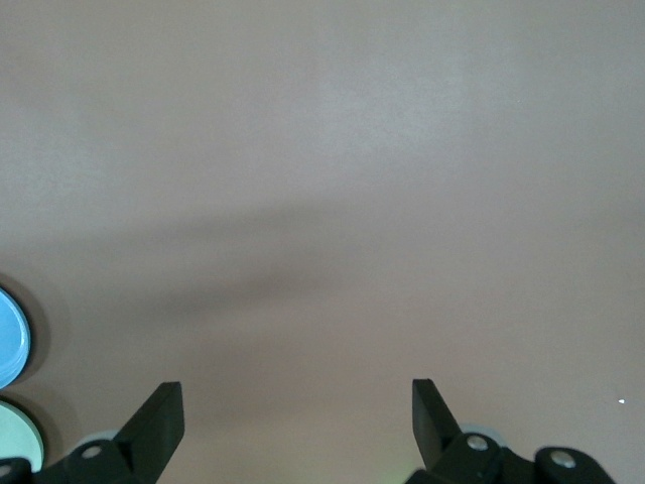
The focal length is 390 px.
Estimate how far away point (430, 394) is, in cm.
13.2
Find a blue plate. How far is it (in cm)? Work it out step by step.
Position in the image: (14, 328)
Endpoints: (15, 300), (15, 379)
Size in pixels = 379 - 300 = 79 px
True size ≈ 12.5 cm
Depth = focal length · true size / size in pixels = 390 · 12.5 / 79 = 61.7 cm
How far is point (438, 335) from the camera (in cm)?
61.1
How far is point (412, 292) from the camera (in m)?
0.597
